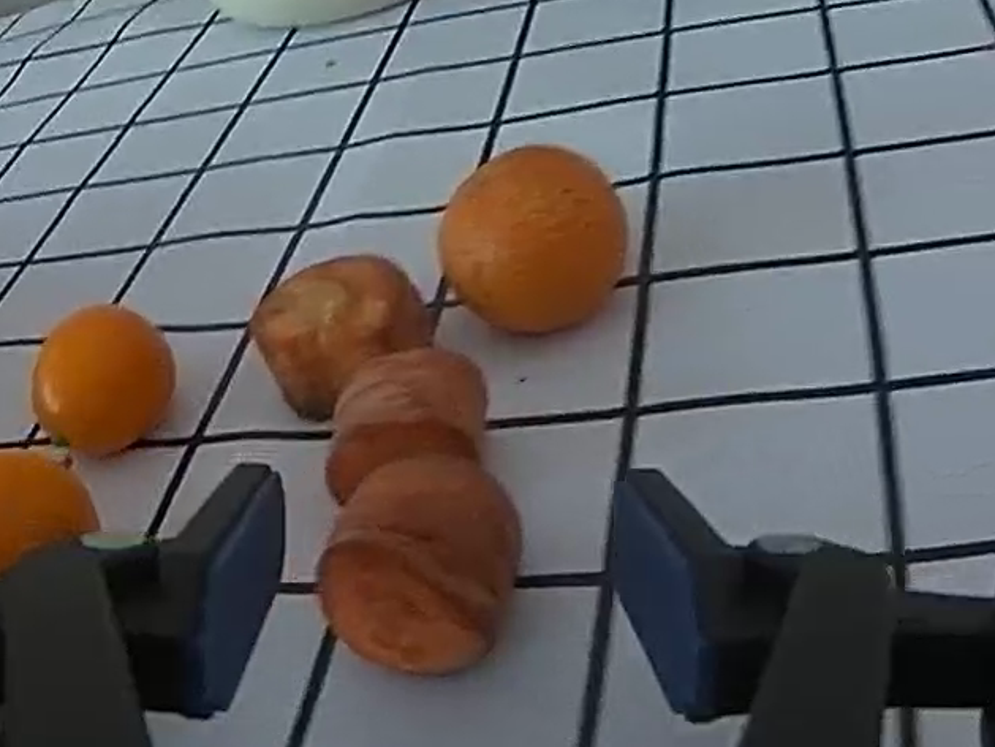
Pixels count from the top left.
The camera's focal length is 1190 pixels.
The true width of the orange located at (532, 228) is 0.038 m.
